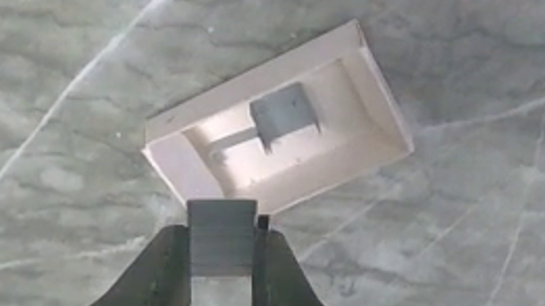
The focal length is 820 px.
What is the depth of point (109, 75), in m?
0.182
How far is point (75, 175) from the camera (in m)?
0.196
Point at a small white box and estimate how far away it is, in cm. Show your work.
Location: (196, 144)
Endpoints: (171, 186), (386, 85)
Span in pixels = sqrt((386 - 171)^2 + (186 - 85)^2) = 238 px
True span: about 5.6 cm
Depth = focal length * true span / span in pixels = 820 * 5.6 / 238 = 19.3 cm
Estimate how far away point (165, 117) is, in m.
0.185
